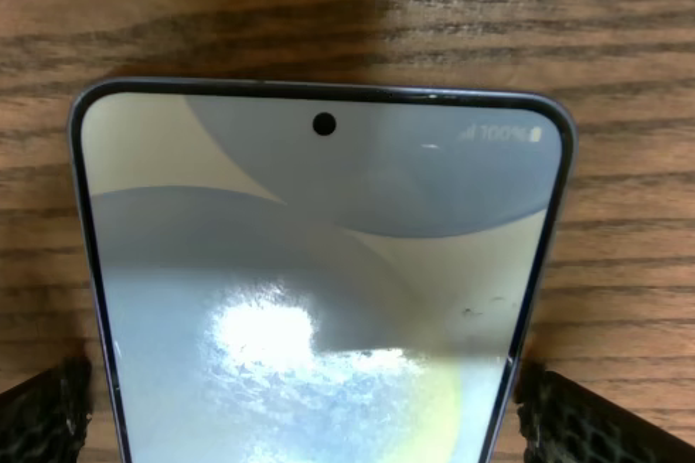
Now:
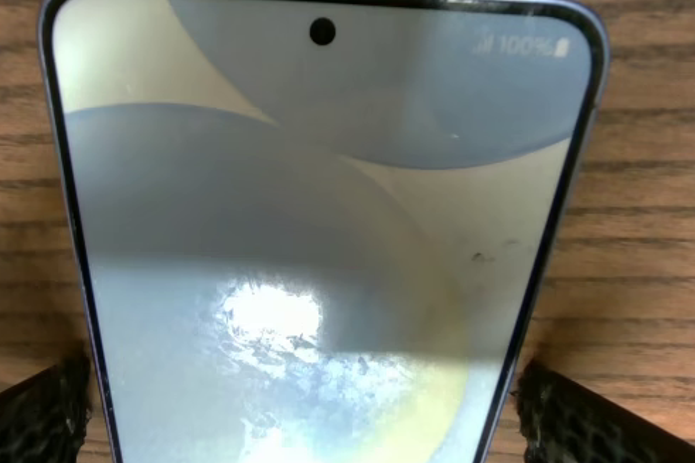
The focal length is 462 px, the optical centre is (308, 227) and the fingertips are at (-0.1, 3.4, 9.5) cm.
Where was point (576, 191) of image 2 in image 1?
[556, 248]
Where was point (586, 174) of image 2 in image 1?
[564, 232]
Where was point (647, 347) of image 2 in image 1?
[626, 383]
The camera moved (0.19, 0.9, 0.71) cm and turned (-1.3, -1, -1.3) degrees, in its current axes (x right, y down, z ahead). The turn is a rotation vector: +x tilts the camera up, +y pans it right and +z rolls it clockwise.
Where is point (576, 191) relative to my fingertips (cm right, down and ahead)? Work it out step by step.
Same point in image 1: (556, 248)
Lens distortion: small
Corrected for the turn = (556, 248) rotated by (1.3, 1, 1.3) degrees = (566, 243)
Shift in y = 243 - 191 = 52 px
Pixels from centre = 243 - 227 = 16 px
Depth = (focal length * move down - pixels from centre * move ahead) / shift = (462 * 0.9 - 16 * 0.71) / 52 = (415.8 - 11.36) / 52 = 404.44 / 52 = 7.8 cm
Right of the camera = (x - centre x) * depth / focal length = (576 - 308) * 7.8 / 462 = 4.5 cm
Down from the camera = (y - centre y) * depth / focal length = (191 - 227) * 7.8 / 462 = -0.6 cm
Offset = (right, down, depth) - fingertips = (4.5, -0.6, 7.8) - (-0.1, 3.4, 9.5) = (4.6, -4.0, -1.7) cm
Would the fingertips close on that exact spot? no
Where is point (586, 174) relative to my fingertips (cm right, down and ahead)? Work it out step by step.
Same point in image 1: (564, 232)
Lens distortion: small
Corrected for the turn = (564, 232) rotated by (1.3, 1, 1.3) degrees = (575, 227)
Shift in y = 227 - 174 = 53 px
Pixels from centre = 227 - 227 = 0 px
Depth = (focal length * move down - pixels from centre * move ahead) / shift = (462 * 0.9 - 0 * 0.71) / 53 = (415.8 - 0) / 53 = 415.8 / 53 = 7.8 cm
Right of the camera = (x - centre x) * depth / focal length = (586 - 308) * 7.8 / 462 = 4.7 cm
Down from the camera = (y - centre y) * depth / focal length = (174 - 227) * 7.8 / 462 = -0.9 cm
Offset = (right, down, depth) - fingertips = (4.7, -0.9, 7.8) - (-0.1, 3.4, 9.5) = (4.8, -4.3, -1.7) cm
Would the fingertips close on that exact spot? no
